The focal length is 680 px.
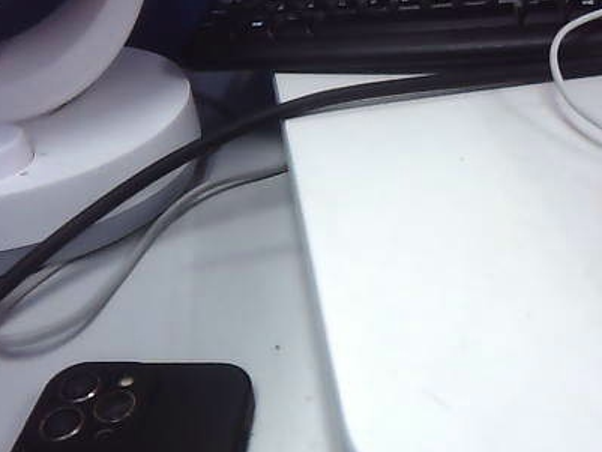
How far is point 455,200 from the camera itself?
25.9 cm

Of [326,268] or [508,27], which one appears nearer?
[326,268]

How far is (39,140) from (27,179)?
3.0 cm

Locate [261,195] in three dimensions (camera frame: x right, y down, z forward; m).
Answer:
(-0.021, -0.016, 0.373)

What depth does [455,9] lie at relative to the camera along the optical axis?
0.374 m

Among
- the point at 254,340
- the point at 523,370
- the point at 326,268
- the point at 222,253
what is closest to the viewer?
the point at 523,370

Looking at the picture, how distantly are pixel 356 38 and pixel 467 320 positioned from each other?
219 millimetres

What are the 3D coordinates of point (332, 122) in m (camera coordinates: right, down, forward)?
(0.015, -0.049, 0.326)

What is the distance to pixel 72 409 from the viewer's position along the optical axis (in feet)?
0.775

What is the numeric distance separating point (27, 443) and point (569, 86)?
0.285 metres

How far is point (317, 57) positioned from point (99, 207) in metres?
0.144

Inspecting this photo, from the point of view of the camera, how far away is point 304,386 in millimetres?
255

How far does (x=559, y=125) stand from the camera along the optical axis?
30.3 cm

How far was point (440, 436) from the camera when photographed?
0.165 metres

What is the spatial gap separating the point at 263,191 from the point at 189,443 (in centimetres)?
18.1

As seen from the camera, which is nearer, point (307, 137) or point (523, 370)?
point (523, 370)

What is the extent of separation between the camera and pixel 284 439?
23.4 centimetres

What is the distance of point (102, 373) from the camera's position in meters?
0.251

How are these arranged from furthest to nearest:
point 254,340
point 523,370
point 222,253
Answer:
1. point 222,253
2. point 254,340
3. point 523,370

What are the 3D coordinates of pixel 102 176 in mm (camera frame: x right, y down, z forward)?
(-92, -23, 327)

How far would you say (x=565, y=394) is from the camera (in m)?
0.174

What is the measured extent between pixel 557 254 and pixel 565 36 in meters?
0.169

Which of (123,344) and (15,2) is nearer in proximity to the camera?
(123,344)
